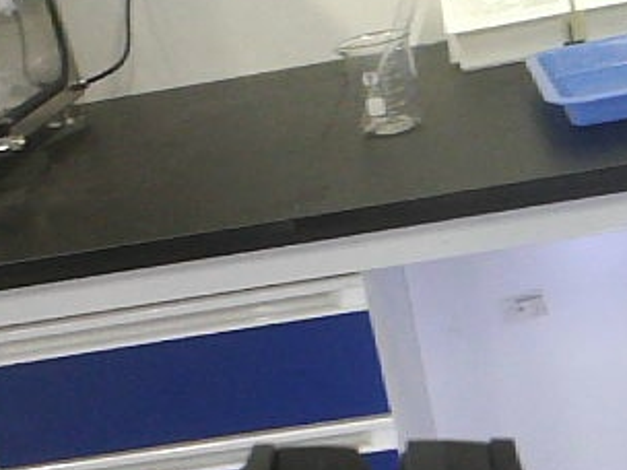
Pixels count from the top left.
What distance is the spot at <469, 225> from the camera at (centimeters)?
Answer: Looks like 86.2 cm.
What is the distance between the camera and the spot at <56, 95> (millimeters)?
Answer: About 1428 mm.
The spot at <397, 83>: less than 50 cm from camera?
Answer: no
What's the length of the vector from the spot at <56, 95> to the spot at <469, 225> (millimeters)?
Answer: It comes to 766 mm.
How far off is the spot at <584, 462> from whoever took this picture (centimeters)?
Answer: That's 133.8 cm.
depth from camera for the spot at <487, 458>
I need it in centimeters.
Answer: About 10.5 cm.
